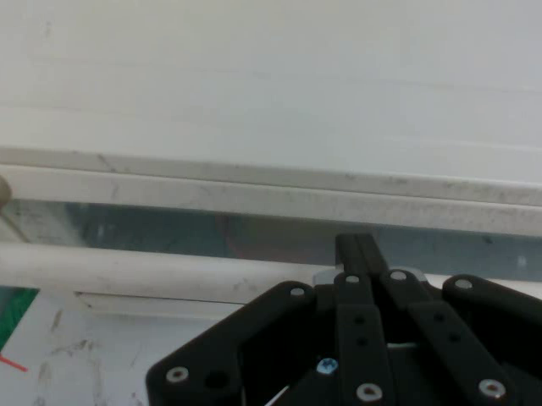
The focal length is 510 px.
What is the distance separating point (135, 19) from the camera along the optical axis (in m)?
0.272

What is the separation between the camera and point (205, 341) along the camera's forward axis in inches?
4.75

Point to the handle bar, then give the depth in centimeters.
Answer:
[128,269], 22.4 centimeters

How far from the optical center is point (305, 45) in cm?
26.5

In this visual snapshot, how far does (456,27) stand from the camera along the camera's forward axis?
273 mm

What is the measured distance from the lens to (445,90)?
0.252m

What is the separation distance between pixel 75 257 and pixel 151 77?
0.308 ft

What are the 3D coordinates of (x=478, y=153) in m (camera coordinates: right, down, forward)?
(0.094, -0.022, 0.235)

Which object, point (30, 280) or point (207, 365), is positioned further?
point (30, 280)

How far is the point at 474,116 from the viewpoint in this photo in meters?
0.245

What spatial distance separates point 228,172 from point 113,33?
0.101 m

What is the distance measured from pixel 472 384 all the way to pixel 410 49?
0.207 meters

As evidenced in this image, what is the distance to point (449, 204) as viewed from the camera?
0.800 ft

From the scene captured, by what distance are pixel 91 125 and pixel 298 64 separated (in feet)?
0.342

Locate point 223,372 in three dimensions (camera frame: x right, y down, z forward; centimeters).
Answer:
(-1.0, 3.6, 10.9)

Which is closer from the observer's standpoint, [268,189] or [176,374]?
[176,374]

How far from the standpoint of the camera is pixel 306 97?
24.9cm
